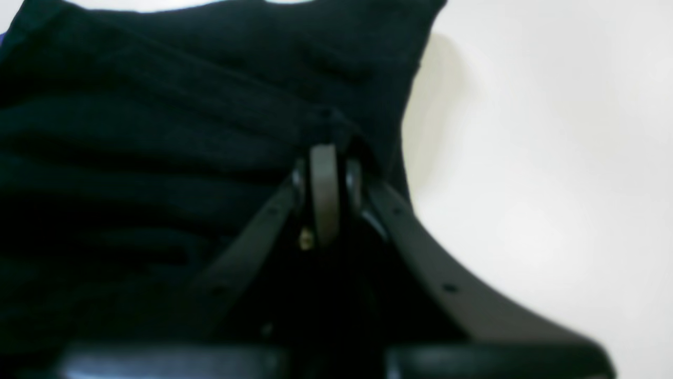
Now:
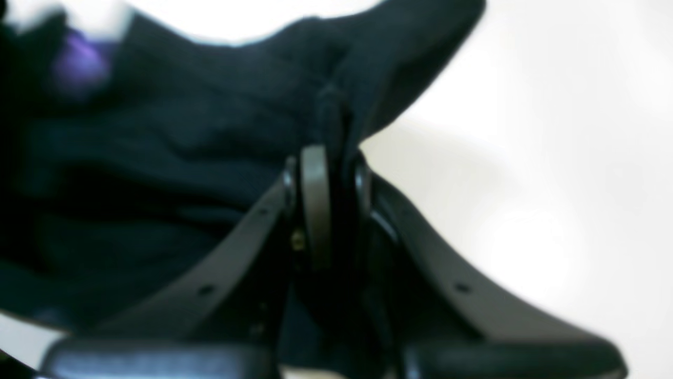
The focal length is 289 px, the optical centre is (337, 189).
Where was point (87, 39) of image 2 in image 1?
out of view
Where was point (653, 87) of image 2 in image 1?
out of view
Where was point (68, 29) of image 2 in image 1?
out of view
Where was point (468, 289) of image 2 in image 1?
on the gripper
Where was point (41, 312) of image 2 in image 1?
out of view
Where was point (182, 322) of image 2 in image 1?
on the gripper
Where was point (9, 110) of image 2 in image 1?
out of view
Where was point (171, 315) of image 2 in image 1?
on the gripper
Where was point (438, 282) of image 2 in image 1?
on the gripper
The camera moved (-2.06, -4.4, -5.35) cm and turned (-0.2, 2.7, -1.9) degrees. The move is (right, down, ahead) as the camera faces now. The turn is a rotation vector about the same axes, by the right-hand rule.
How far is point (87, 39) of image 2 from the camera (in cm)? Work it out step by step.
In image 1: out of view, so can't triangulate
Estimated depth ≈ 14.5 cm
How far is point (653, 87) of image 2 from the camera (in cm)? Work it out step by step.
In image 1: out of view, so can't triangulate
Estimated depth ≈ 16.2 cm
